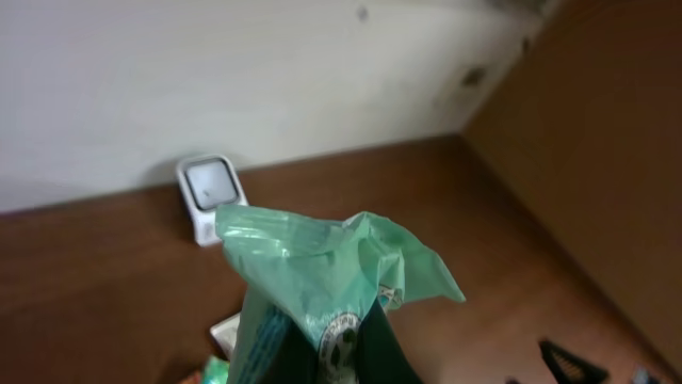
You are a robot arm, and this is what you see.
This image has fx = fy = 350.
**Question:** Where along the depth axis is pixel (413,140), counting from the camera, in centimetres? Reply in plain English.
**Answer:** I'd estimate 97.9 cm.

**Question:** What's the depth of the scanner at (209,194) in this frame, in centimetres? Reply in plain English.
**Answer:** About 54.9 cm from the camera.

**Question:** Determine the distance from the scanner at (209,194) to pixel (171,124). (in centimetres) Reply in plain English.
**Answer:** 12.1 cm or so.

